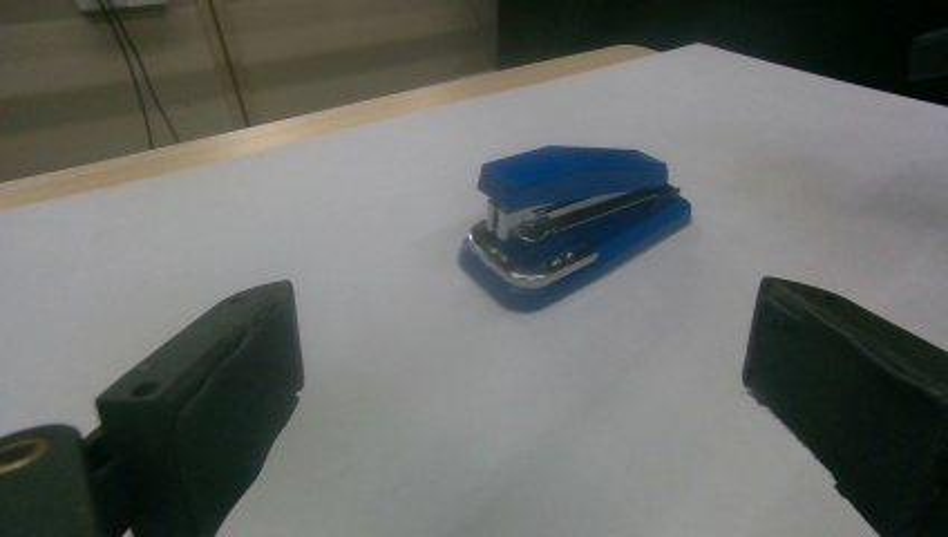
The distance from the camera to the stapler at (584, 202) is 23.7 centimetres.
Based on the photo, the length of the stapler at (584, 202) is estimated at 11.2 centimetres.
